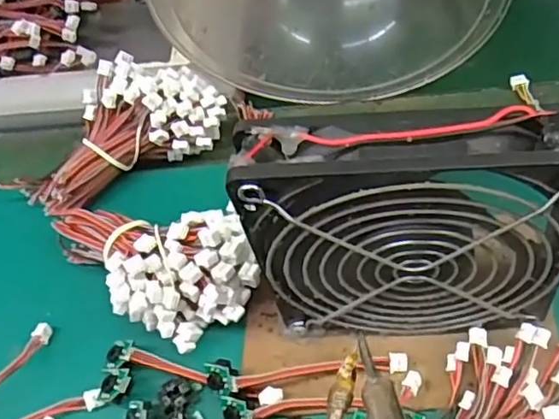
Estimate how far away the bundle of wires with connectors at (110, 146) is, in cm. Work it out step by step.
Endpoints: (0, 188), (225, 85)
True span ~ 14.0 cm
Apparent span = sqrt((225 - 0)**2 + (188 - 85)**2) = 247 px
Focal length ~ 600 px
Distance = focal length * true span / apparent span = 600 * 14.0 / 247 = 34.0 cm
